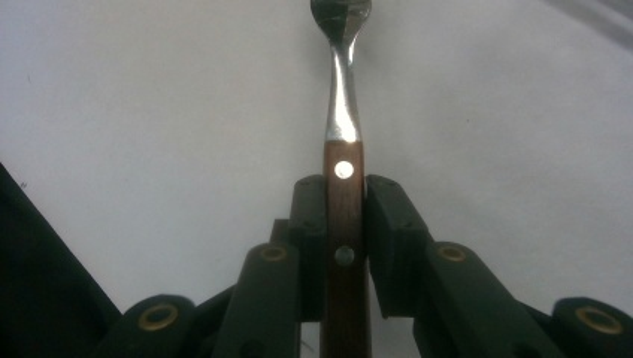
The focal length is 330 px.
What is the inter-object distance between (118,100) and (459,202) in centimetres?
16.3

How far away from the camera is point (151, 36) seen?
0.535 feet

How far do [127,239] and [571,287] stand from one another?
7.01 inches

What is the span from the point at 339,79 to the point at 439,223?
70mm

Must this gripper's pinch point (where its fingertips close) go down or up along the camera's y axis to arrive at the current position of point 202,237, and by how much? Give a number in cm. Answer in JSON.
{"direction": "down", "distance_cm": 1.9}

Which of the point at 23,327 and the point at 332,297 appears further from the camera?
the point at 23,327

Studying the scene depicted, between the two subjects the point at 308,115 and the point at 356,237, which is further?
the point at 308,115

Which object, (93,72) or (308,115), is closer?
(308,115)

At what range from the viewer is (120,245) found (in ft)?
0.468

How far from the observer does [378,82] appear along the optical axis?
142 mm

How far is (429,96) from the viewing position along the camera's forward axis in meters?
0.138

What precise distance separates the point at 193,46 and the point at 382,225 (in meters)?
0.135

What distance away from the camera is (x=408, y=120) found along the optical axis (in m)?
0.137

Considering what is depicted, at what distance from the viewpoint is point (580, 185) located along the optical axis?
0.404 ft

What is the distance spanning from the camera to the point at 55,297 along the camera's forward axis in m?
0.140

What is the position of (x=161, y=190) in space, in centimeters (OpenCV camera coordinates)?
(-6.9, 0.5, 14.5)

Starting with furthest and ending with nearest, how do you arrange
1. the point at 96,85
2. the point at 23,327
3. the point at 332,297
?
the point at 96,85 > the point at 23,327 > the point at 332,297

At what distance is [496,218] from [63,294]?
18.3cm

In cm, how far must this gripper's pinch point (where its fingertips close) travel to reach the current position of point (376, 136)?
3.9

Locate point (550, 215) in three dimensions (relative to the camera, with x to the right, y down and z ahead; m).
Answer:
(0.089, 0.014, 0.122)

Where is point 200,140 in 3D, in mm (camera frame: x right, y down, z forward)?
(-52, -17, 148)

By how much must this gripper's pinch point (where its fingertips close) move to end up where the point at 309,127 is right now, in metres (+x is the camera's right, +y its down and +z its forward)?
(-0.012, -0.029, 0.030)

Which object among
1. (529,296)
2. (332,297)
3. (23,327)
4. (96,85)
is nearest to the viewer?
(332,297)

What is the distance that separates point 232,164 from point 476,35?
121mm

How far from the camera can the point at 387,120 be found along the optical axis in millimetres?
138

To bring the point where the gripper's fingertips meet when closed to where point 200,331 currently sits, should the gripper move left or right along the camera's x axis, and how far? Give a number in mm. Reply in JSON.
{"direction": "left", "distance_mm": 29}

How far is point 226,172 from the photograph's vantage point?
0.469ft
